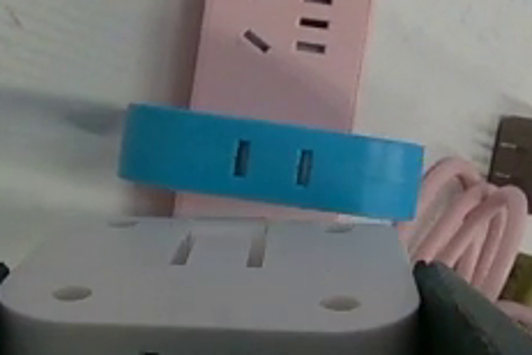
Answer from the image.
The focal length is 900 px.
Lowering the maximum range of a depth filter until one of the blue plug at pixel 268,162 or the grey plug at pixel 206,305 is dropped, which goes first?

the blue plug

After a quarter turn clockwise of the image, which of the blue plug at pixel 268,162 or the pink socket strip lies closer to the right edge?

the pink socket strip

A hand sweeping in sideways from the right side of the frame would come level with which one first, the grey plug at pixel 206,305 or the pink socket strip?

the pink socket strip

Spin the picture half a turn in its own plane. Which side of the pink socket strip is the grey plug at pixel 206,305 on then, left or right?

right

With only the camera's flash as light, would the pink socket strip receive more flash light than the grey plug at pixel 206,305?

no

